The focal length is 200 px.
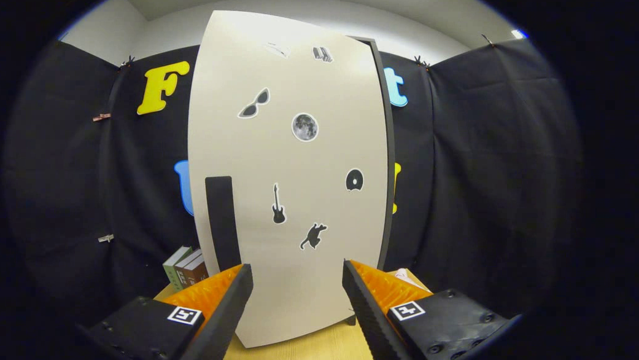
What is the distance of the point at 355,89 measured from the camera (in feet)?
1.122

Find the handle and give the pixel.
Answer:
(222, 223)

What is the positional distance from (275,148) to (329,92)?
0.152m

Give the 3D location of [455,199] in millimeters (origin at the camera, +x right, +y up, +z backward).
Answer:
(763, -118, -936)

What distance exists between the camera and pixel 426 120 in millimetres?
1017

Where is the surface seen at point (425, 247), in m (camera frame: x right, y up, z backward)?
(0.696, -0.485, -1.102)

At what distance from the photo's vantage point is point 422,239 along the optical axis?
112.7 centimetres

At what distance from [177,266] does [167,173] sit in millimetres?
462

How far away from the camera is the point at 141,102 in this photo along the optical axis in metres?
0.581

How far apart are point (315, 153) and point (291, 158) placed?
41mm

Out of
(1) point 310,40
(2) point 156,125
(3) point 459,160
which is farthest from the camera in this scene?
(3) point 459,160

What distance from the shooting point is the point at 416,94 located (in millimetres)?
988

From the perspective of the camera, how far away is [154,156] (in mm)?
628

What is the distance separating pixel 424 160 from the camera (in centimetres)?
104.3

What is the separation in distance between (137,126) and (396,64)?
1423 mm

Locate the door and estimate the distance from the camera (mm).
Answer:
(291, 198), 295 mm

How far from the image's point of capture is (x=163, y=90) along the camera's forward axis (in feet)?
2.003

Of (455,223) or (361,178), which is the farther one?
(455,223)

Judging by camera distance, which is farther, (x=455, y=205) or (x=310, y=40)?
(x=455, y=205)
